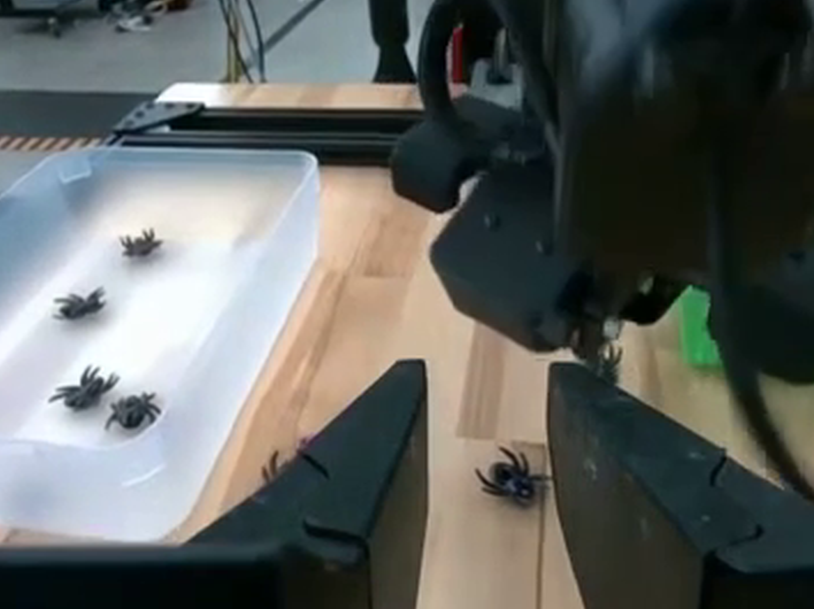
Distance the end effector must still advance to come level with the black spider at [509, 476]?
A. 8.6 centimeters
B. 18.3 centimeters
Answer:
B. 18.3 centimeters
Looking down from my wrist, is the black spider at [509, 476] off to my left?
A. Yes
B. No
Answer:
B. No
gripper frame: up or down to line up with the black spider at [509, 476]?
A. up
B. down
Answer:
B. down
